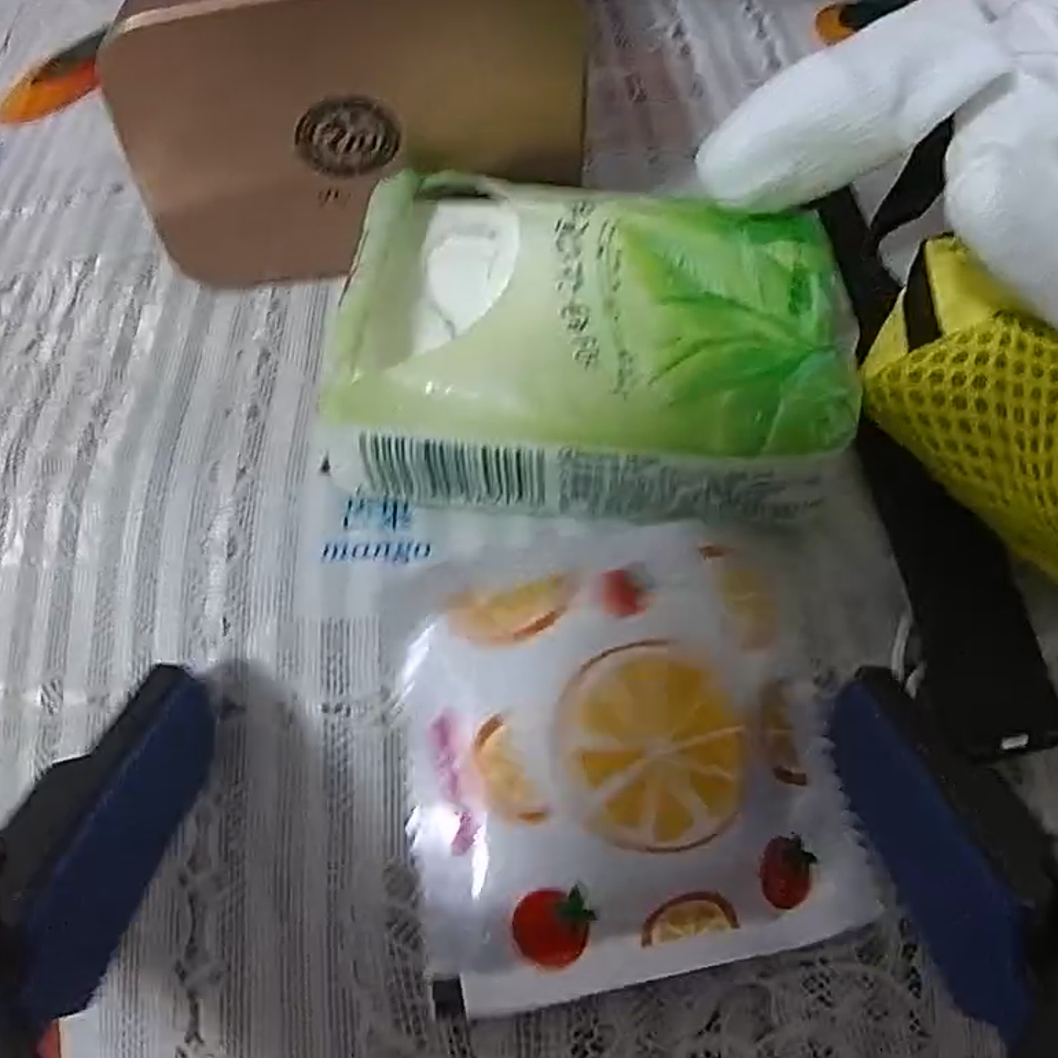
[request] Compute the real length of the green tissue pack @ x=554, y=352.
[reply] 3.0 inches
